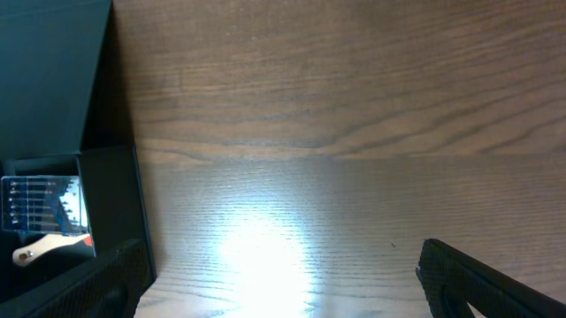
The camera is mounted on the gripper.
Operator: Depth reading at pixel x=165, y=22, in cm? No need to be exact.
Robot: 32 cm
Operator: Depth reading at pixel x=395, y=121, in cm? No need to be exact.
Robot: 30 cm
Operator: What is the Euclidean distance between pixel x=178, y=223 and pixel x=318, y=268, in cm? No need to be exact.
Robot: 18 cm
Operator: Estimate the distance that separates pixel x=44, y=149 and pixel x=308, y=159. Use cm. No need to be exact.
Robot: 26 cm
